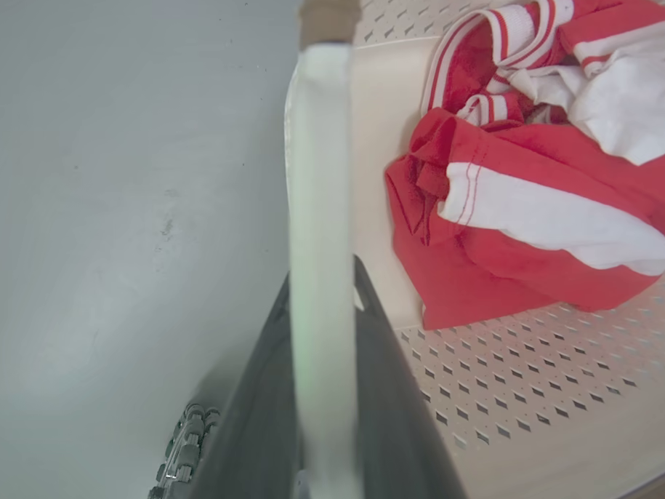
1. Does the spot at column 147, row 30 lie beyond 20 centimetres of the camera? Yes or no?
yes
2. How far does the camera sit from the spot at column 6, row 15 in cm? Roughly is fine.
35 centimetres from the camera.
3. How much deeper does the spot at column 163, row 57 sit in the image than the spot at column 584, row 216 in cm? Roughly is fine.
Close to 17 centimetres.
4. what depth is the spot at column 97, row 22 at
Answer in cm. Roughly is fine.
About 36 centimetres from the camera.
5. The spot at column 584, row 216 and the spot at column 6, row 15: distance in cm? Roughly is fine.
~55 centimetres
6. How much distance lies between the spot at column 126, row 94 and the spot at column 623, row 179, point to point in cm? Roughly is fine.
Somewhere around 44 centimetres.
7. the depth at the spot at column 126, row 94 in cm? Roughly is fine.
Roughly 37 centimetres.
